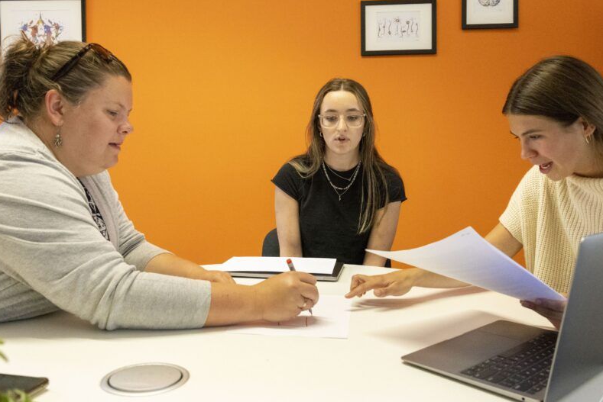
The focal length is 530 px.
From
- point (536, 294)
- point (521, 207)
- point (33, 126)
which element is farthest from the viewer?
point (521, 207)

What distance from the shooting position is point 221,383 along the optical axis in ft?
2.62

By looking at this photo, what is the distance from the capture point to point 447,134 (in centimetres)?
265

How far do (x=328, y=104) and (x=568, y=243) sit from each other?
3.47ft

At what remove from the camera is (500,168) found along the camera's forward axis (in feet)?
8.63

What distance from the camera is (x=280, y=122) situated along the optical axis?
2746 millimetres

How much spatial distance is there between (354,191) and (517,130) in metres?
0.87

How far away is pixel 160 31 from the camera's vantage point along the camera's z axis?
9.08ft

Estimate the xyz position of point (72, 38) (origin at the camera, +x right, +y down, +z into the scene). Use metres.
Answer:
(-1.18, -0.84, 2.76)

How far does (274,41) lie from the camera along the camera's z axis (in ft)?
8.89

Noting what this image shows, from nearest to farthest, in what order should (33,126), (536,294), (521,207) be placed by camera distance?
1. (536,294)
2. (33,126)
3. (521,207)

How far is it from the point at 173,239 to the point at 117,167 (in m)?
0.48

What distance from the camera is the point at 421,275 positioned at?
134cm

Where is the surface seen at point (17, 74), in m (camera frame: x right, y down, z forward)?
(-0.62, -0.28, 1.18)

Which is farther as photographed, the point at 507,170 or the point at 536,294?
the point at 507,170

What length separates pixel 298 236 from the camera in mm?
2121

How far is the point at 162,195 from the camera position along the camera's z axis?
2854 millimetres

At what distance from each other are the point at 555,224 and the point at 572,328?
78 centimetres

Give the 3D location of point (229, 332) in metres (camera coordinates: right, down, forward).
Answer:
(-0.13, 0.25, 1.01)

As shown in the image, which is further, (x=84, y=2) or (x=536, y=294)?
(x=84, y=2)

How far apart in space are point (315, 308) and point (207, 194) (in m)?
1.74

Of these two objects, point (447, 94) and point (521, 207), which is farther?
point (447, 94)

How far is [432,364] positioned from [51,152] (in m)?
0.90
